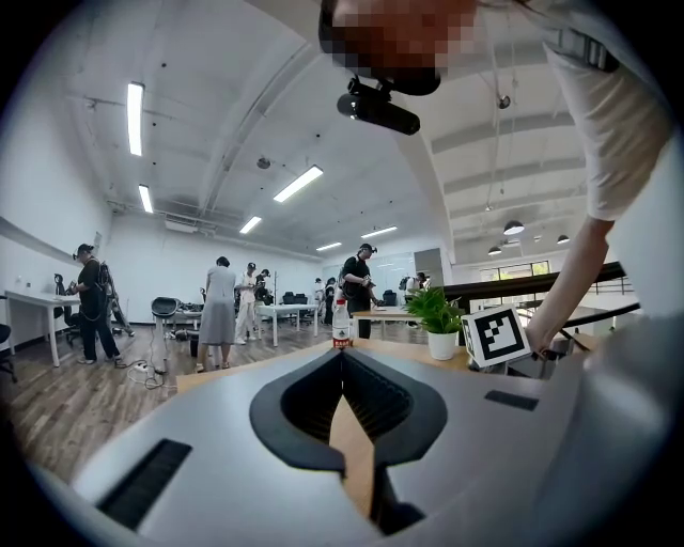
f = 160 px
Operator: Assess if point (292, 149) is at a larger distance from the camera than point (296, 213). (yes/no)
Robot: No.
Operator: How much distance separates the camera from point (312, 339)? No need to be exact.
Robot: ~11 feet.
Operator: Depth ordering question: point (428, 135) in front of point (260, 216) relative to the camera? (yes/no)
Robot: Yes.
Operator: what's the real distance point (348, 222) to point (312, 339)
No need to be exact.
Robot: ~12 feet.
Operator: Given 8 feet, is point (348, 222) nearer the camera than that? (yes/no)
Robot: No.
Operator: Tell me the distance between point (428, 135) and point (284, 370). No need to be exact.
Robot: ~12 feet.
